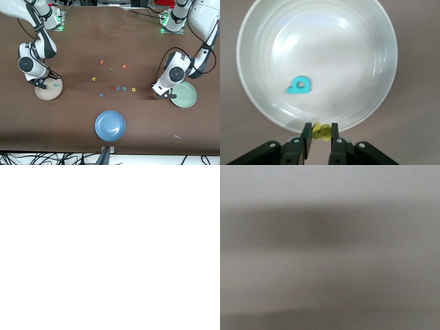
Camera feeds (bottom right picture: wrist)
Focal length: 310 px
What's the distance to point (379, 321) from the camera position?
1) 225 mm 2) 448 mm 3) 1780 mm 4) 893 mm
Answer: 1
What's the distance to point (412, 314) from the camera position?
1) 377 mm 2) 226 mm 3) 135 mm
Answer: 2
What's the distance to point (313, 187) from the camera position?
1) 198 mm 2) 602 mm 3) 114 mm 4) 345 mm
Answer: 1
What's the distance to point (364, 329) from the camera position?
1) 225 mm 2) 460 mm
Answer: 1
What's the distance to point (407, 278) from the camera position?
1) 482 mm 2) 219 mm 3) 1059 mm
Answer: 2
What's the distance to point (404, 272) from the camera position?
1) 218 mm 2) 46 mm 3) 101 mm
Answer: 1
